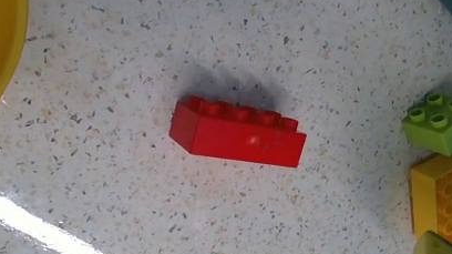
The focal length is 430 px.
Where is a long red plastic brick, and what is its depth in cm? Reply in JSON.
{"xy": [239, 131], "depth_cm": 21.0}
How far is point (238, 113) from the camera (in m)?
0.21
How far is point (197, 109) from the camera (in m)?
0.21
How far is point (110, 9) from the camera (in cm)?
20.3
